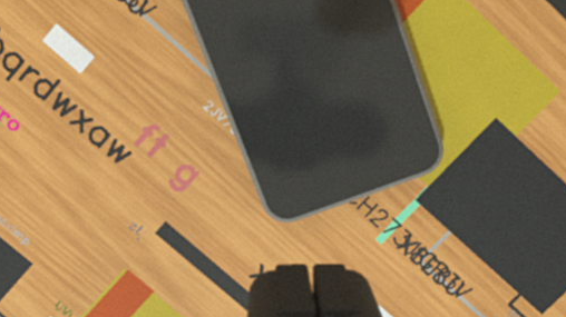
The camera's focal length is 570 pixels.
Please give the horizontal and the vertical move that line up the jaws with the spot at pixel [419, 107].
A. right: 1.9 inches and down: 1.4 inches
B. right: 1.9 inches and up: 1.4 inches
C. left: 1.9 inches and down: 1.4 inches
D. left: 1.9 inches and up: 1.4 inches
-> B.
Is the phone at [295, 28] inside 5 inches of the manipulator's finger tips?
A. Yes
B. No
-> A.
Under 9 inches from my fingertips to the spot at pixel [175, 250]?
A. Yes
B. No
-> A.
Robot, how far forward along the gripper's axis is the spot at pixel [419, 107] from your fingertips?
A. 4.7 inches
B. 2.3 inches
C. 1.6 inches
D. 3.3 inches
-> D.
